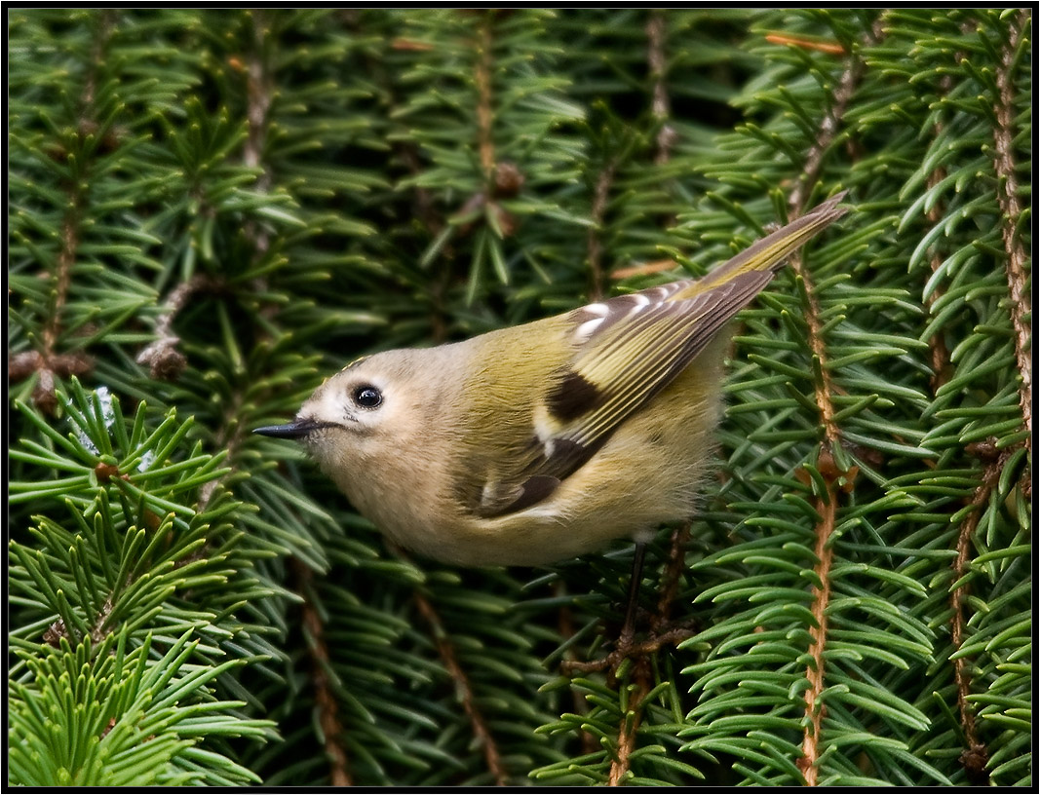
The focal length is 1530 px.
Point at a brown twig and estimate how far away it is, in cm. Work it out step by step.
Location: (825, 417)
Opposite edges: (814, 780), (877, 21)
Size in pixels = sqrt((877 - 814)^2 + (780 - 21)^2) = 762 px
True size ≈ 9.9 cm
Distance = focal length * true size / size in pixels = 1530 * 9.9 / 762 = 19.9 cm
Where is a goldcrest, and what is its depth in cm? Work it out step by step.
Location: (543, 422)
Opposite edges: (347, 497), (842, 214)
Size in pixels = sqrt((842 - 347)^2 + (497 - 214)^2) = 570 px
True size ≈ 8.7 cm
Distance = focal length * true size / size in pixels = 1530 * 8.7 / 570 = 23.4 cm
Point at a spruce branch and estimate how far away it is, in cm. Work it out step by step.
Location: (1015, 212)
Opposite edges: (1015, 13), (1027, 449)
Size in pixels = sqrt((1027 - 1015)^2 + (449 - 13)^2) = 436 px
True size ≈ 5.7 cm
Distance = focal length * true size / size in pixels = 1530 * 5.7 / 436 = 20.0 cm
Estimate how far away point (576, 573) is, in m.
0.230
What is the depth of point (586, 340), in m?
0.238
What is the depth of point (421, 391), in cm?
24.6
